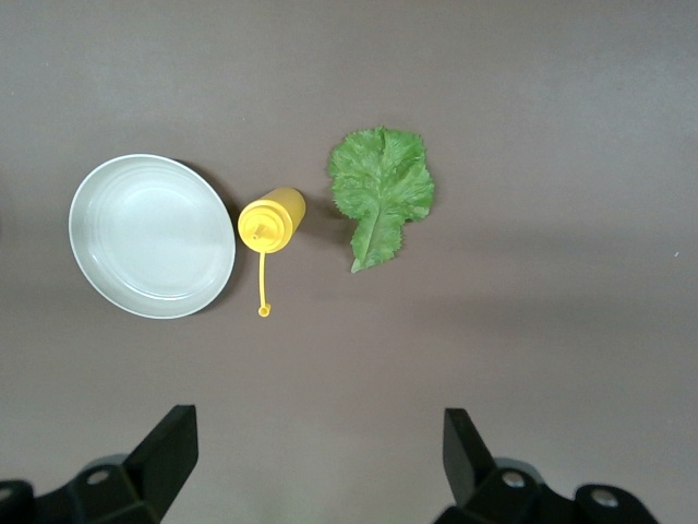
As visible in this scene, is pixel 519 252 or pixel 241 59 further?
pixel 519 252

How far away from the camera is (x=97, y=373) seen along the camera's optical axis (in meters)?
0.577

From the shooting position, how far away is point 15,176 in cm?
50.5

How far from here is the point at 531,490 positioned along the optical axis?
0.329ft

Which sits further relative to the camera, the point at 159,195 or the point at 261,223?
the point at 159,195

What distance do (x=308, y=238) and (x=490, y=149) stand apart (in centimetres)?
23.5

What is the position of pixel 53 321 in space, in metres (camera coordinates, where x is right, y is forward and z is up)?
(-0.397, 0.557, -0.077)

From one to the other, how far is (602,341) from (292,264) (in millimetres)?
405

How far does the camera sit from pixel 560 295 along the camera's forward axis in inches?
20.47

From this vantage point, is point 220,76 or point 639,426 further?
point 639,426

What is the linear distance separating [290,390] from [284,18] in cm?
45.2

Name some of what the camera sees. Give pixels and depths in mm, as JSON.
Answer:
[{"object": "beige plate", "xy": [99, 234], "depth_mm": 510}, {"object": "lettuce leaf", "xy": [381, 194], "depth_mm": 481}, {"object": "mustard bottle", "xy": [271, 218], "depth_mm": 356}]

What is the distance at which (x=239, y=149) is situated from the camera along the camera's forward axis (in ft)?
1.596

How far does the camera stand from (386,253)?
0.505m

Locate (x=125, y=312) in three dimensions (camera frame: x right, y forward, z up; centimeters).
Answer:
(-29.6, 55.0, -6.4)

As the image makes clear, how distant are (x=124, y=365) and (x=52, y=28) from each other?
41.2 cm

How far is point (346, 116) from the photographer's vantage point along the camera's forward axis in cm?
47.2

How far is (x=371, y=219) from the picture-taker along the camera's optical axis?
1.582 ft
